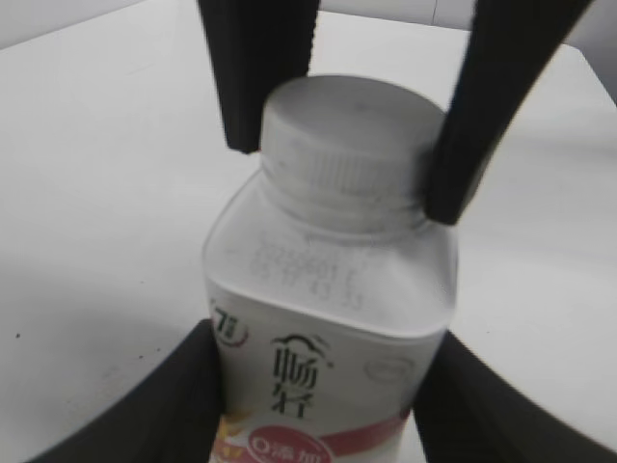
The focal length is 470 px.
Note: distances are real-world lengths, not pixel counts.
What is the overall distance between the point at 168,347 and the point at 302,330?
12.0cm

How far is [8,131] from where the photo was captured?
330 millimetres

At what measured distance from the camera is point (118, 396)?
0.169 metres

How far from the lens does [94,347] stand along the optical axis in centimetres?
18.6

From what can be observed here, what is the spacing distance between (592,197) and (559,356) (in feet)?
0.499

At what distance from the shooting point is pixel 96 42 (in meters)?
0.511

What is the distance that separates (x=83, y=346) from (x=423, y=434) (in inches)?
5.40

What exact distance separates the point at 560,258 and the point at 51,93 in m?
0.389

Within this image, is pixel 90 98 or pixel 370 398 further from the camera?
pixel 90 98

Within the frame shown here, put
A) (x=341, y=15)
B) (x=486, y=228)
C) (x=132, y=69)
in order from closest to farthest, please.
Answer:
(x=486, y=228) → (x=132, y=69) → (x=341, y=15)

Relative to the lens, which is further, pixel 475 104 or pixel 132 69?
pixel 132 69

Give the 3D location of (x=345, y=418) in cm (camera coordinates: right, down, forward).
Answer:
(0.7, 4.0, 9.5)

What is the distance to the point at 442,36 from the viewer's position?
0.626 meters

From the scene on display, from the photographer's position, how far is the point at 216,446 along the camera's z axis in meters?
0.116

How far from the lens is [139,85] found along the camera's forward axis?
41.9cm

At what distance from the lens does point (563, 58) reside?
572 mm

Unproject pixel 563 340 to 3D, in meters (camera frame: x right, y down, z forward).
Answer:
(0.108, 0.053, 0.204)
